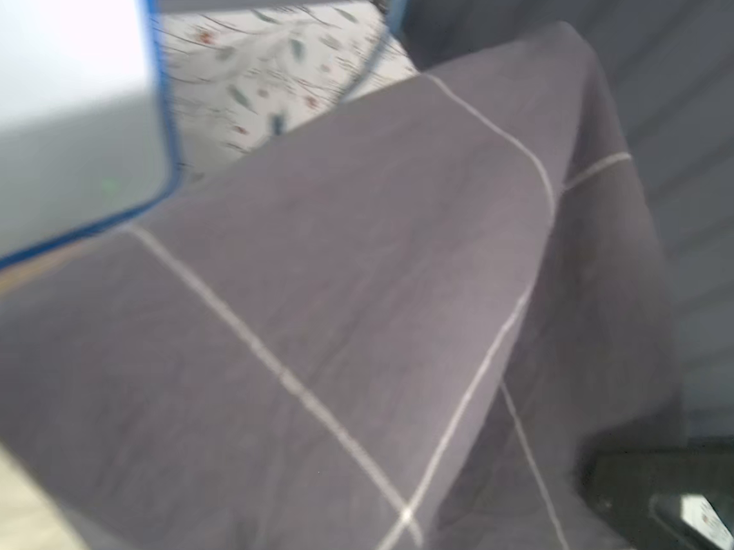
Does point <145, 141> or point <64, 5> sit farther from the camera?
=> point <145, 141>
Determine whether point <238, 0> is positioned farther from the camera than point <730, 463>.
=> yes
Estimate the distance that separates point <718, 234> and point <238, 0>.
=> approx. 50.4 cm
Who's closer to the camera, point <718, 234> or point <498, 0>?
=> point <718, 234>
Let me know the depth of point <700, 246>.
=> approx. 42.8 cm
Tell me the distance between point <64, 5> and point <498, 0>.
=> approx. 45.3 cm
